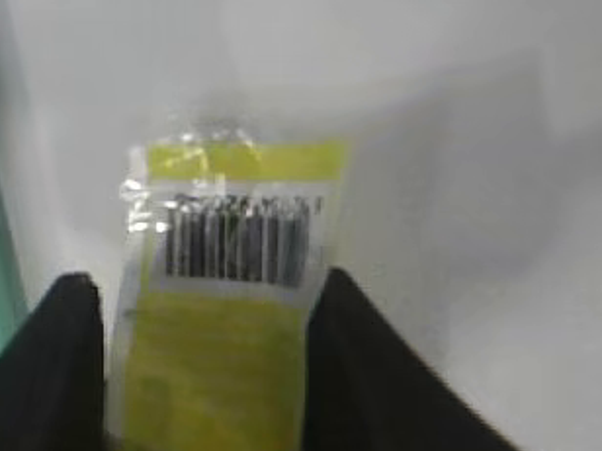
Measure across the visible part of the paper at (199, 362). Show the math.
Actual size ~ 2.2 cm
Edges: (110, 357), (303, 369)
Size in pixels = sqrt((303 - 110)**2 + (369 - 357)**2) = 193 px
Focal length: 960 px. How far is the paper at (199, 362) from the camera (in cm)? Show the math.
Distance = focal length * actual size / size in pixels = 960 * 2.2 / 193 = 10.9 cm
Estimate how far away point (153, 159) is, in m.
0.12
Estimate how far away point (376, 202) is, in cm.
14.0
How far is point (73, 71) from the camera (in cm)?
14.3
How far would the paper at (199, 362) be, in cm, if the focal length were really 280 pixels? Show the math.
Distance = focal length * actual size / size in pixels = 280 * 2.2 / 193 = 3.2 cm
